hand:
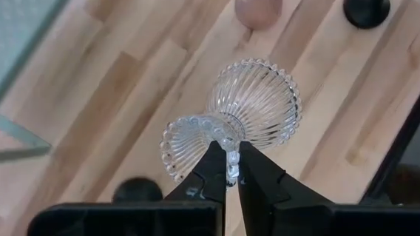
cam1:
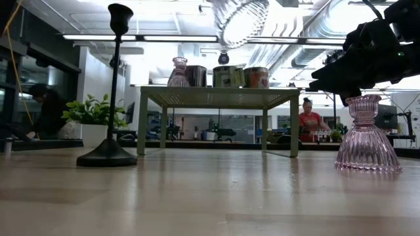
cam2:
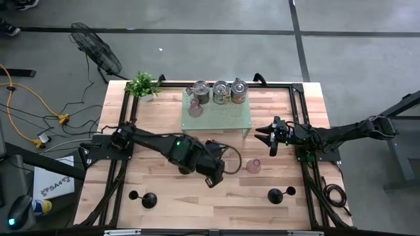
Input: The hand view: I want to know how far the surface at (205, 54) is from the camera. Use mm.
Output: 349
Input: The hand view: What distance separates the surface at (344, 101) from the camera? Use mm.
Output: 363
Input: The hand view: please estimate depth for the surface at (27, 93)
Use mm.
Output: 328
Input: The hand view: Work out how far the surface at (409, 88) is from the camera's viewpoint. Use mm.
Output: 372
